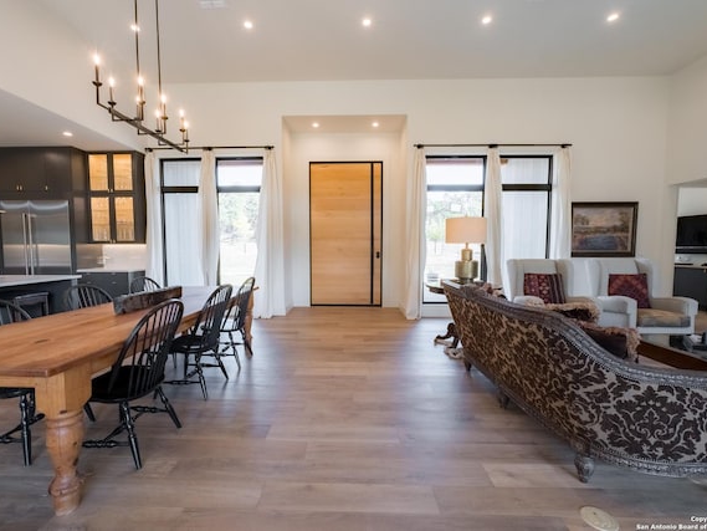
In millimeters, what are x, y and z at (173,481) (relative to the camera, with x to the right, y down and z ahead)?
(-967, 1155, 1586)

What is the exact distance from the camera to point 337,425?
6.91ft

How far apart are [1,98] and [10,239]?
2530mm

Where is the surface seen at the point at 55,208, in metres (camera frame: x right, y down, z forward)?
(-4.70, -0.90, 4.61)

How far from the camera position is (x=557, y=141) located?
16.6 feet

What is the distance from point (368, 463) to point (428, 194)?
4.49 meters

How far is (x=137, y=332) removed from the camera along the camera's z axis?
1.62 meters

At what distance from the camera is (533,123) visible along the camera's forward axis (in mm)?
5049

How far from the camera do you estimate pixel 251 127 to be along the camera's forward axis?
5.06 meters

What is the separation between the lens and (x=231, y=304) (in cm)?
305

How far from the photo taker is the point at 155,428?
2049mm

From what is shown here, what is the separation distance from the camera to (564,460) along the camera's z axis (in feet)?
5.94

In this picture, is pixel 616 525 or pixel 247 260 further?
pixel 247 260

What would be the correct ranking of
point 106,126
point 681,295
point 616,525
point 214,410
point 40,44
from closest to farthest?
1. point 616,525
2. point 214,410
3. point 40,44
4. point 106,126
5. point 681,295

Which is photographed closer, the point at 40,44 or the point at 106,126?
the point at 40,44

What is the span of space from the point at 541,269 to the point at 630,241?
221 centimetres

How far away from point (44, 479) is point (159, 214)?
4419mm

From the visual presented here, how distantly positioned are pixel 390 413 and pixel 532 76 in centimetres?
556

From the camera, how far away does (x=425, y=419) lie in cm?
221

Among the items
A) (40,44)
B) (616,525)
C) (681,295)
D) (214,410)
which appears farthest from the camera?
(681,295)

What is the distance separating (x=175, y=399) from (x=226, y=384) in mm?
408

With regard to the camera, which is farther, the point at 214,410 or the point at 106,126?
the point at 106,126

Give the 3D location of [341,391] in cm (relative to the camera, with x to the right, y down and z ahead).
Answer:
(-11, 108, 260)
